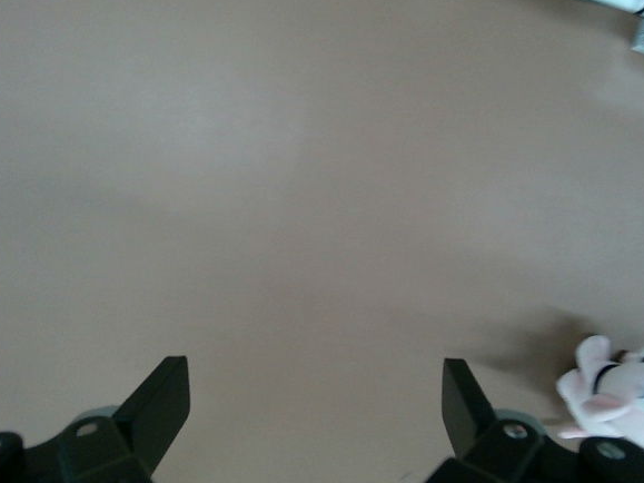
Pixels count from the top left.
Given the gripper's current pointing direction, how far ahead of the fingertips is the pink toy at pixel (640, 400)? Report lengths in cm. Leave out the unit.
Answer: 25.3
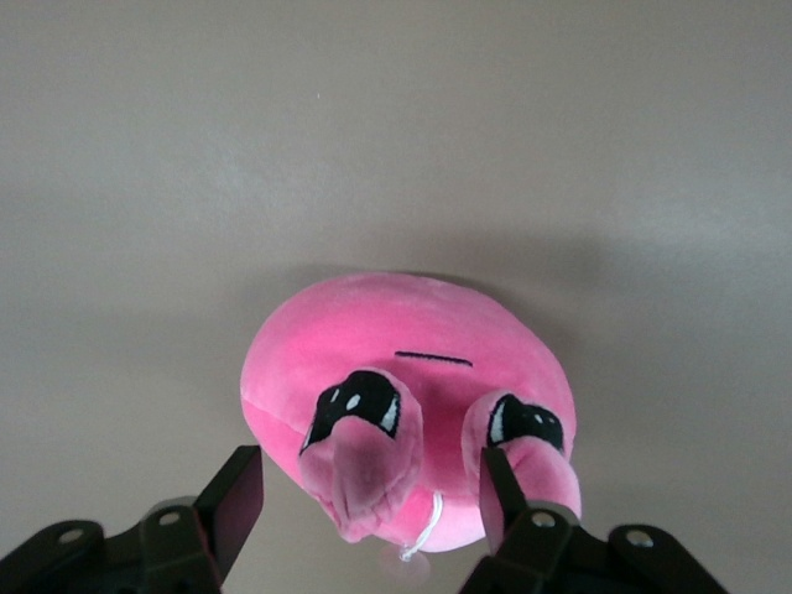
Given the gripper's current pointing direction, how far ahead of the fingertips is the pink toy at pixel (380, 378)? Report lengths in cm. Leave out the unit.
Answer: 2.5
